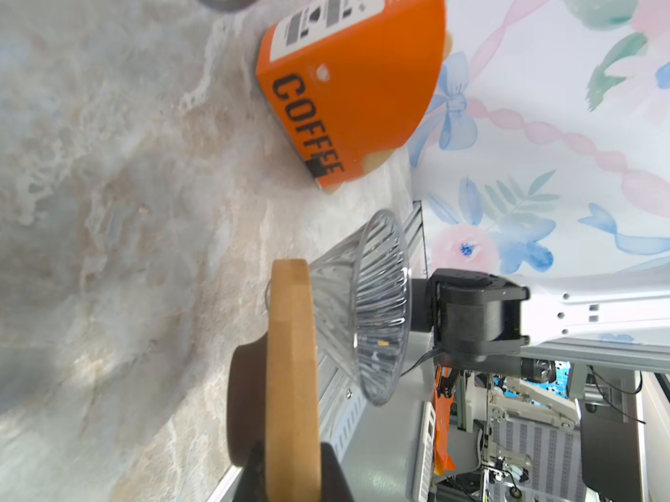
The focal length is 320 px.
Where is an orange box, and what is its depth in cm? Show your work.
Pixel: (350, 57)
Opposite edges: (281, 120), (445, 28)
Size in pixels = √((445 - 281)² + (120 - 28)²) = 188 px
Real size ≈ 11.2 cm
Depth = focal length × real size / size in pixels = 320 × 11.2 / 188 = 19.1 cm
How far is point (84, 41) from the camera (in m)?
0.131
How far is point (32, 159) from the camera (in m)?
0.116
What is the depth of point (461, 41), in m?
0.523
